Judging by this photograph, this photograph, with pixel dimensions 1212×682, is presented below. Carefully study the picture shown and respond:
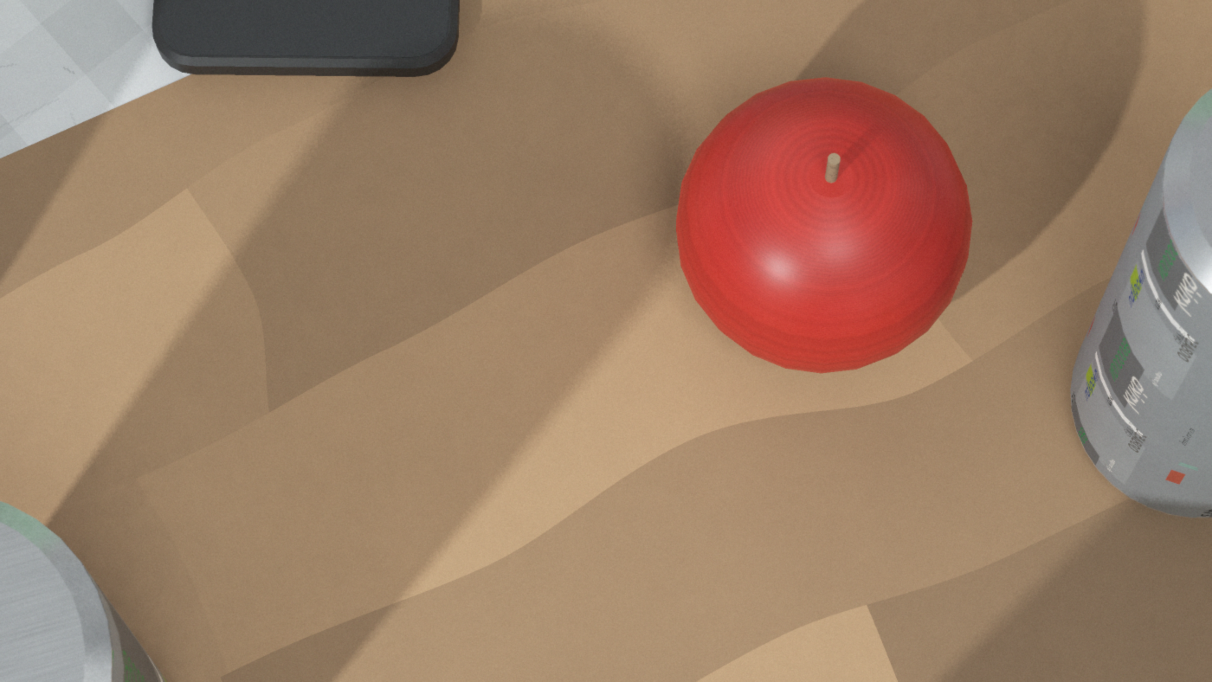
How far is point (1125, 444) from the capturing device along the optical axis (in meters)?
0.639

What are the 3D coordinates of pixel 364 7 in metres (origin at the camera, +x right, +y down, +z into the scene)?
(-0.054, -0.075, 0.697)

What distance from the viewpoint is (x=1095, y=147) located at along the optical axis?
693mm

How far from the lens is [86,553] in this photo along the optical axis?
66.7cm

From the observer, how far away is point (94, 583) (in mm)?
548

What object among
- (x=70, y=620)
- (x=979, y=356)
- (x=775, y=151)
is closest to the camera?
(x=70, y=620)

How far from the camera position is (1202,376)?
1.901ft

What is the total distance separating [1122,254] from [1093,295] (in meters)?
0.076

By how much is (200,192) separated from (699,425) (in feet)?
0.406

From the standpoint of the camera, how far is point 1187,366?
0.580 meters

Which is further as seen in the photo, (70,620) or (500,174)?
(500,174)

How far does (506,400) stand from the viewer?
0.677 metres

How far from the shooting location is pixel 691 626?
66.1cm

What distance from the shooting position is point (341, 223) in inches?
27.16

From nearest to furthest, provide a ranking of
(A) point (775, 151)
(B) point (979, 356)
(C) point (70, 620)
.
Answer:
1. (C) point (70, 620)
2. (A) point (775, 151)
3. (B) point (979, 356)

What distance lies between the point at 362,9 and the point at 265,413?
0.311ft

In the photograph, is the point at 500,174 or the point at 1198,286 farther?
the point at 500,174

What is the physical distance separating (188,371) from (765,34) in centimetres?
15.1

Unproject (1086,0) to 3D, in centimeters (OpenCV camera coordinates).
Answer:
(10.9, -7.7, 70.4)

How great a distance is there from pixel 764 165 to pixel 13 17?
187 millimetres

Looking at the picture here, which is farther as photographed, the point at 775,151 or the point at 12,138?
the point at 12,138

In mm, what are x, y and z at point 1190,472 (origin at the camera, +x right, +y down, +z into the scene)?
(119, 27, 631)

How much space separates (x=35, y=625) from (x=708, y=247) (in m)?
0.172
